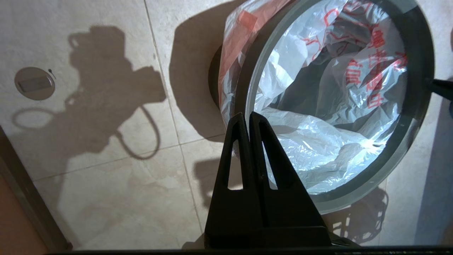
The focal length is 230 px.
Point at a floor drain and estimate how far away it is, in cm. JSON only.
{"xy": [34, 83], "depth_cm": 40.6}
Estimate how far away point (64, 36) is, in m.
0.403
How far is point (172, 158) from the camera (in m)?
0.519
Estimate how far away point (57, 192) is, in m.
0.463
